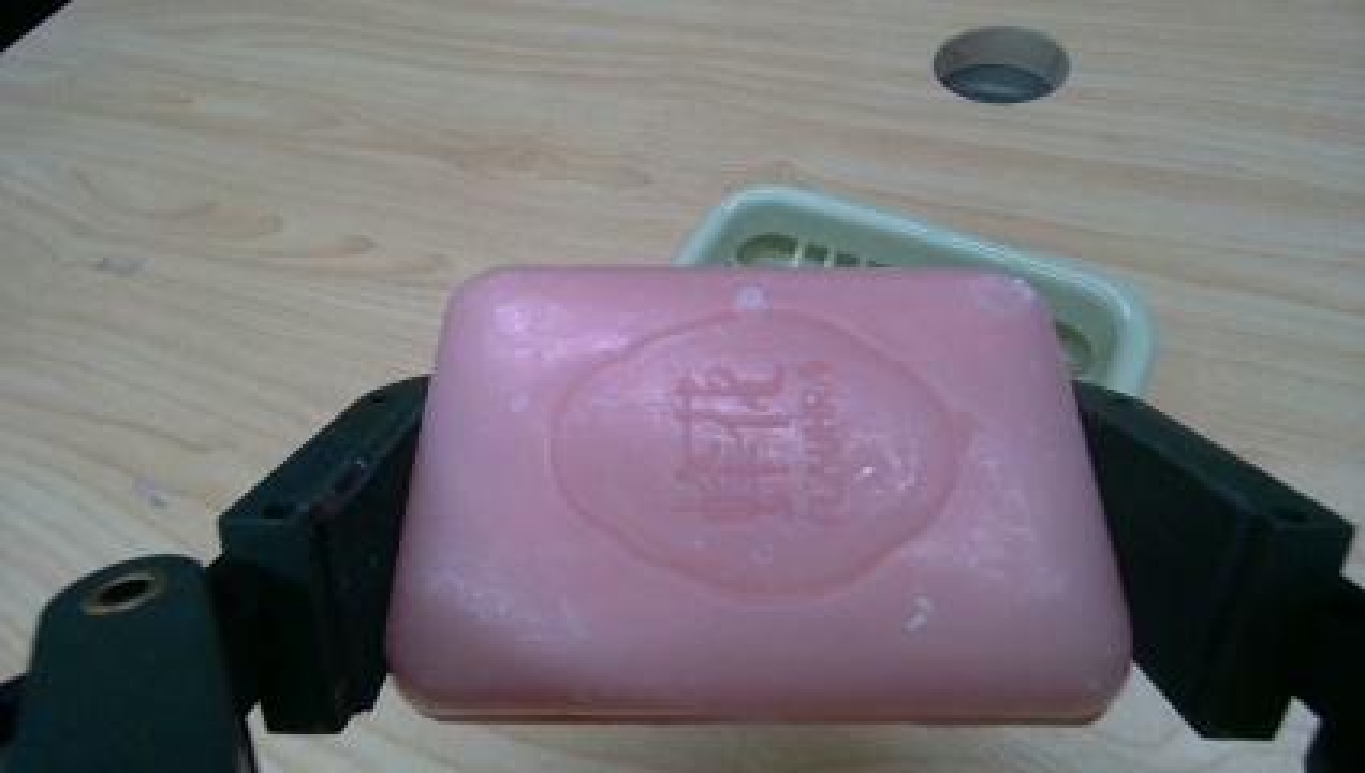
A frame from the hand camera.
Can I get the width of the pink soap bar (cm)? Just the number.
4.9

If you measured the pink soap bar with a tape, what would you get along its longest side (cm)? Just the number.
7.5

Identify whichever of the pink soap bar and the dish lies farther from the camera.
dish

